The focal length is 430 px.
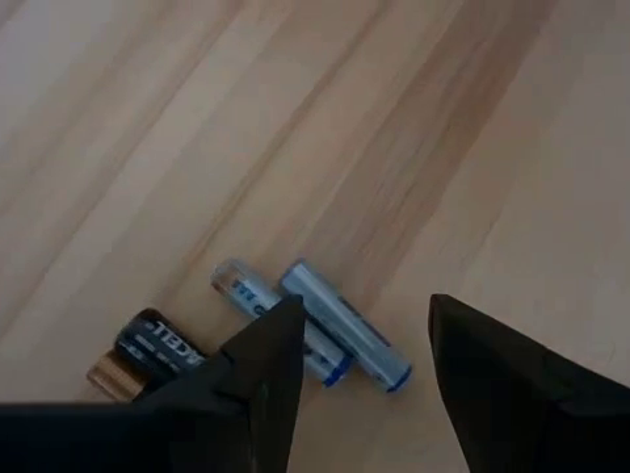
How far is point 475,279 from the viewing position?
0.414ft

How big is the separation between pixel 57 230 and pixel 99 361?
4.1 centimetres

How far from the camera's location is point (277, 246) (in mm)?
125

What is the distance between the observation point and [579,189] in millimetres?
134

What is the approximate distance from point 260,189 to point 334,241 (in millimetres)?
27

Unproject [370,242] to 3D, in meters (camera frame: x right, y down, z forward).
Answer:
(0.017, 0.002, 0.126)

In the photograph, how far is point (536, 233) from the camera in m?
0.130

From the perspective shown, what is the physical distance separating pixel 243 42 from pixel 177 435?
5.02 inches

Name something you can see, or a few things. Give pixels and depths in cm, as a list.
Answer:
- blue-silver battery [345,326]: 11.3 cm

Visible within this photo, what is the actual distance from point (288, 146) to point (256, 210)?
2.2 centimetres

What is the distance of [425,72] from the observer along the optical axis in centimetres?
13.9

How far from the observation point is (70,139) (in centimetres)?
12.7

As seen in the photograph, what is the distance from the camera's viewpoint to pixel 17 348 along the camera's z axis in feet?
0.378

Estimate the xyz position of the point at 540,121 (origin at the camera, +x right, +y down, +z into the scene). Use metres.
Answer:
(0.074, -0.038, 0.138)

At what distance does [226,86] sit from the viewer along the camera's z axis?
13.4 cm

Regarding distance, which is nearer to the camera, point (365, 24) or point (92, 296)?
point (92, 296)
